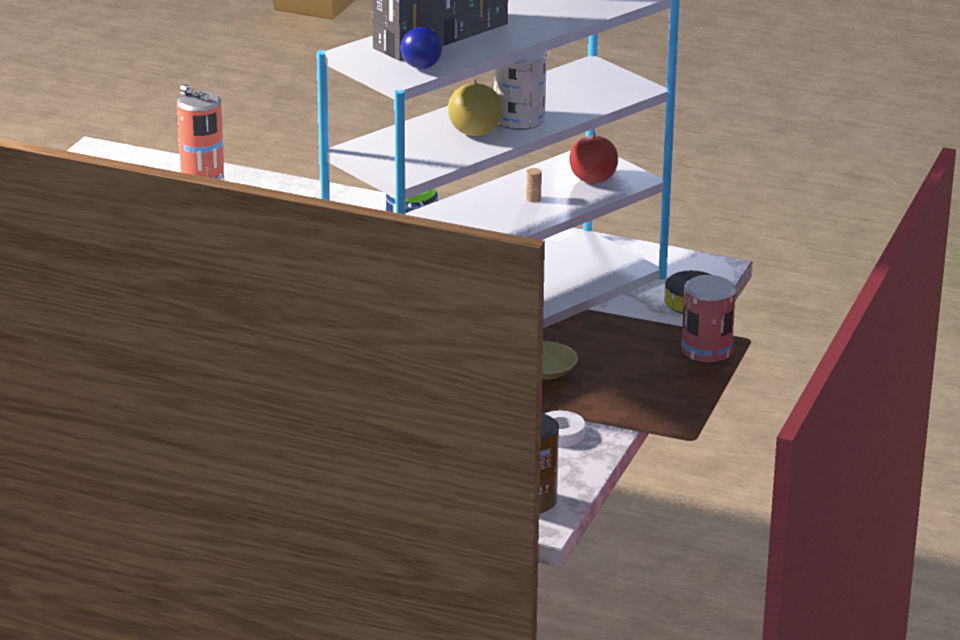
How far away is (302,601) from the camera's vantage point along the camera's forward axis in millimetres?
3542

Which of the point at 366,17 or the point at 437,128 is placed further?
the point at 366,17

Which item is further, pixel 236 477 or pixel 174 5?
pixel 174 5

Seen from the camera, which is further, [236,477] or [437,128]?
[437,128]

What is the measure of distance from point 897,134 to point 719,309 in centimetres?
250.2

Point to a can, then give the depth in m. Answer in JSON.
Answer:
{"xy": [200, 135], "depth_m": 4.053}

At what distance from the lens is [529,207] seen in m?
4.008

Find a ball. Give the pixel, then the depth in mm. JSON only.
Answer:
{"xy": [421, 48], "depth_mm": 3674}

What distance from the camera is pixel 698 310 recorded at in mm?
3900

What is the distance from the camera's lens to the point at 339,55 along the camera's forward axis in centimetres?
374.9

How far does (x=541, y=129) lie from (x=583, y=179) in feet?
0.617

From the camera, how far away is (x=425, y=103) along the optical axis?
21.044 ft

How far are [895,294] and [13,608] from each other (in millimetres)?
1291

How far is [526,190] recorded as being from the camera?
402.1cm

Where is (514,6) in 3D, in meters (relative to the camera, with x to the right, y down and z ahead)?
(0.049, -0.449, 3.905)

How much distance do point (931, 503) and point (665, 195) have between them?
1.119 m

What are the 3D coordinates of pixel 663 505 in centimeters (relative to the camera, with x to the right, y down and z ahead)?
(33.1, 33.5, 491.4)

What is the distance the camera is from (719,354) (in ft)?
12.906

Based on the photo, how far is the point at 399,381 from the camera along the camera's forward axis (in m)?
3.320
